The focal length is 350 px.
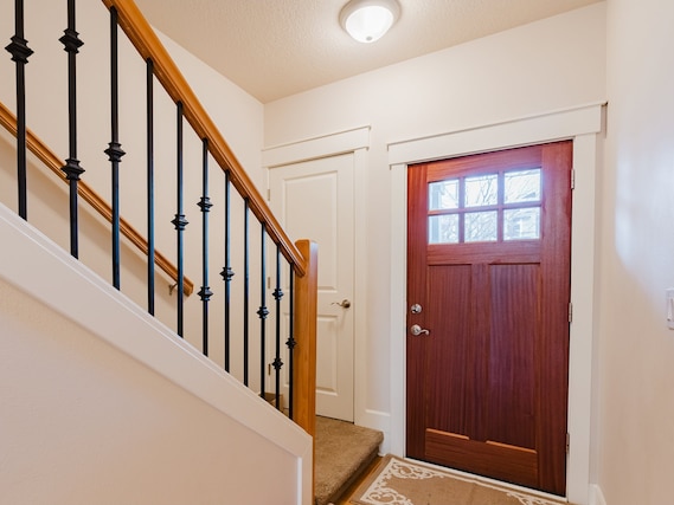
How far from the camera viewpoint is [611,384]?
1.64 meters

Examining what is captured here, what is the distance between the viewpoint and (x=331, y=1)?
1.82 meters

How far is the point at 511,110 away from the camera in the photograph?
6.77 ft

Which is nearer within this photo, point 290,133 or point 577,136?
point 577,136

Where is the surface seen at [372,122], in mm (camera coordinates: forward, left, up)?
(2446, -240, 894)

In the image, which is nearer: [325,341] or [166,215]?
[166,215]

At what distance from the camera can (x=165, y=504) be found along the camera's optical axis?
3.02ft

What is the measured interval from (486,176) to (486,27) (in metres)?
0.84

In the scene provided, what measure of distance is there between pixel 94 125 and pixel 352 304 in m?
1.82

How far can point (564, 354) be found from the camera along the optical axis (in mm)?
1911

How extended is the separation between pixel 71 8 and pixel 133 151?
1277 mm

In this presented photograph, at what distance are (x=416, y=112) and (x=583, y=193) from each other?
1.05m

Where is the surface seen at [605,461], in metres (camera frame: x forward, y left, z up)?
(1.71, -1.25, -0.98)

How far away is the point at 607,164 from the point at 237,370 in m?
2.47

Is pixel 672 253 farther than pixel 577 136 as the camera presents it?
No

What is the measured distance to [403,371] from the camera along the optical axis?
228 cm

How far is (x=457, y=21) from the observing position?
2.00 metres

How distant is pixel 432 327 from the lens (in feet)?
7.29

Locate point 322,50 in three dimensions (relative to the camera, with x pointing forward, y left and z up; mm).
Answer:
(2213, 92, 1265)

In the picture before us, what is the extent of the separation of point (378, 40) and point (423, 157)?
0.74 meters

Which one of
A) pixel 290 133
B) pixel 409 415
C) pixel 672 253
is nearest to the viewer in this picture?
pixel 672 253

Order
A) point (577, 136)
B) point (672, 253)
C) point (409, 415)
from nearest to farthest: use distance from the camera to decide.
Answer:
point (672, 253) → point (577, 136) → point (409, 415)

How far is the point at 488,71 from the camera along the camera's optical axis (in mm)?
2128
